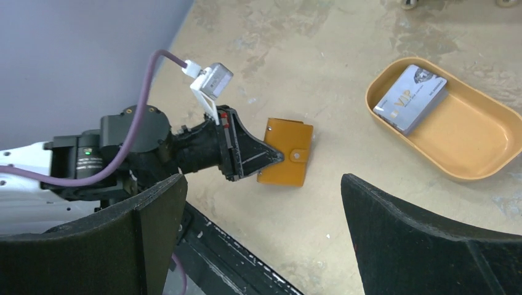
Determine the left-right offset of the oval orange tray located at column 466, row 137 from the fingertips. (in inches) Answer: 11 inches to the right
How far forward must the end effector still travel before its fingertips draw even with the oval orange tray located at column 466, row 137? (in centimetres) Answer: 15 centimetres
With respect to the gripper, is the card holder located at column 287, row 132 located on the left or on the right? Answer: right
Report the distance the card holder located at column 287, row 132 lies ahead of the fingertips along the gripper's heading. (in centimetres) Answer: 20 centimetres
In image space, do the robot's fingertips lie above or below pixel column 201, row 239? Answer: above
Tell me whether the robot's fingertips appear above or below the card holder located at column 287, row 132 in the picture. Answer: below
